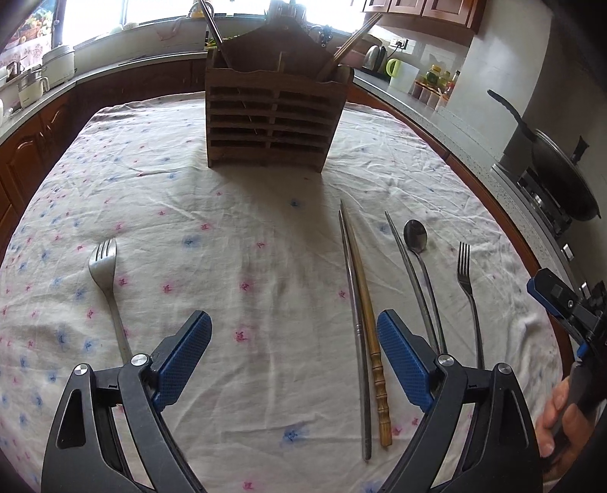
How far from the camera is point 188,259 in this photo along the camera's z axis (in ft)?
0.555

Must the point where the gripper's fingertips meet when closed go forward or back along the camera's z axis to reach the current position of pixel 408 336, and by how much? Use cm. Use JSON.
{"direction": "back", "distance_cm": 4.6}

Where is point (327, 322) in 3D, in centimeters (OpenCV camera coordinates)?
(2.6, 5.3, 16.1)

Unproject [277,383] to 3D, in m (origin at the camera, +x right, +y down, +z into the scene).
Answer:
(-0.009, 0.084, 0.128)

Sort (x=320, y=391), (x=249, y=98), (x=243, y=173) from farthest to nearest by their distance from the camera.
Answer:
(x=243, y=173)
(x=249, y=98)
(x=320, y=391)

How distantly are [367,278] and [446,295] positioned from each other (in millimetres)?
94

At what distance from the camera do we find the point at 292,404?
0.121 meters

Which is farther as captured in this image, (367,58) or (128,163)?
(367,58)

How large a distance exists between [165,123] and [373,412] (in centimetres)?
45.5

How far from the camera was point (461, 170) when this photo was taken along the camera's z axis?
0.431 metres

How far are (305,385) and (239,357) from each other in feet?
0.150

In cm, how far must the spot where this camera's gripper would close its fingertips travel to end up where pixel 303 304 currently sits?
3.7

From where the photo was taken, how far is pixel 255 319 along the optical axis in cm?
15.2

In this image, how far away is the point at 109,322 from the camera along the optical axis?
122mm

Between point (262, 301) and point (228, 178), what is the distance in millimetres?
146

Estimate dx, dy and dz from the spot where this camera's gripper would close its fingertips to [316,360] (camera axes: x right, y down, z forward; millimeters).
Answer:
(17, 39, 11)

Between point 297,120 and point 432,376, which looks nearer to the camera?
point 432,376

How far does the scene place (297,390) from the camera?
0.127 meters

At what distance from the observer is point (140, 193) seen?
202 millimetres

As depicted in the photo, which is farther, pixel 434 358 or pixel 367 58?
pixel 367 58

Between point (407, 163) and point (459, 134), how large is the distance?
0.455 metres

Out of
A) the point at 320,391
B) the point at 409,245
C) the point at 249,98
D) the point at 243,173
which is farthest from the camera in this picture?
the point at 243,173

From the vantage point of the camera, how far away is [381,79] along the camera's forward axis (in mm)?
1055

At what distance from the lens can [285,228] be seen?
20.9 centimetres

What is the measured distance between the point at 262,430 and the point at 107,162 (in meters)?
0.343

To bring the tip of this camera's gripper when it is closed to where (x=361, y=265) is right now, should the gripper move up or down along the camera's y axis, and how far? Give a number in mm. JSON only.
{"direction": "up", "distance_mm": 20}

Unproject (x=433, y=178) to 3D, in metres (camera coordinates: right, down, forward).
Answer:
(0.256, -0.127, 0.356)
